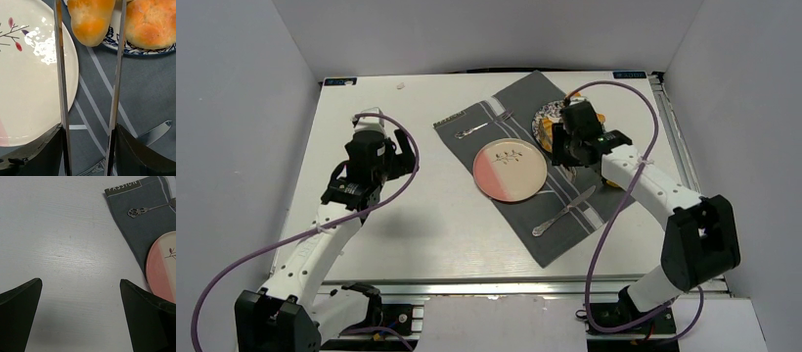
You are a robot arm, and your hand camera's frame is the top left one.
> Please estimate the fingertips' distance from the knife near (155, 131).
Roughly 14.5cm.
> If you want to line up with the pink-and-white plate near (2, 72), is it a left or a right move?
The pink-and-white plate near (2, 72)? left.
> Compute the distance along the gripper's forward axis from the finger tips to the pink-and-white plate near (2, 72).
Roughly 11.7cm ahead of the tips.
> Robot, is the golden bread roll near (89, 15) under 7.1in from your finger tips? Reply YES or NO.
YES
